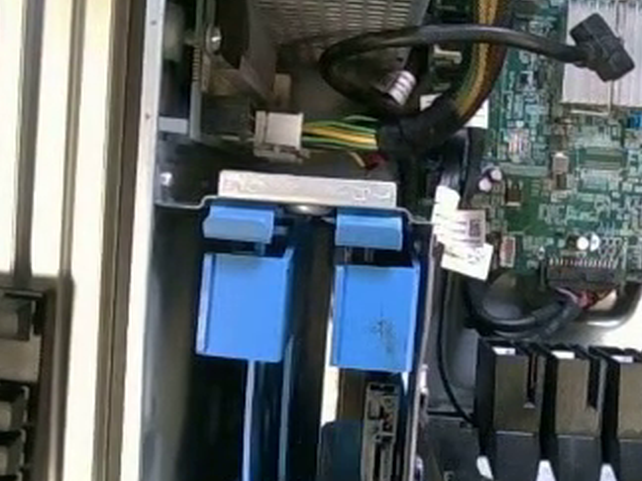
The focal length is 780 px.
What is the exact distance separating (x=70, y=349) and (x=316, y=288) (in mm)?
175

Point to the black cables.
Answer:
(492, 36)

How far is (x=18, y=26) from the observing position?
355 millimetres

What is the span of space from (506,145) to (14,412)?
0.236m

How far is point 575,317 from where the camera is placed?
34.1 cm

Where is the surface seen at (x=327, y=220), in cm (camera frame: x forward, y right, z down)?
(21.9, 0.2, -0.6)

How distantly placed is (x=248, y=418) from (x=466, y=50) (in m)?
0.136

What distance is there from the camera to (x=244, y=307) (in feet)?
0.645

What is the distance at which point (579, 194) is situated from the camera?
0.330 meters

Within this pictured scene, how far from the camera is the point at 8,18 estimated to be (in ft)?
1.166

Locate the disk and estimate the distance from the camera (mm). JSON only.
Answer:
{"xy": [375, 325], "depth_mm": 195}

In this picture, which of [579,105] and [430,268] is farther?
[579,105]

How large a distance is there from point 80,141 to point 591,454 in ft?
0.825

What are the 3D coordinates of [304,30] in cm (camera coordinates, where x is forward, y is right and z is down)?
(26.3, -0.6, -7.1)

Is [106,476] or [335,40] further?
[106,476]

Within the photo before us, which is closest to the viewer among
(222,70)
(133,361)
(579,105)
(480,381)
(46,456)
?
(133,361)

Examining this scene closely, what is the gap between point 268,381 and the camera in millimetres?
235

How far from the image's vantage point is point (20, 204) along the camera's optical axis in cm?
36.1

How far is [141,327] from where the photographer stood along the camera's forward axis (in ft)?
0.604
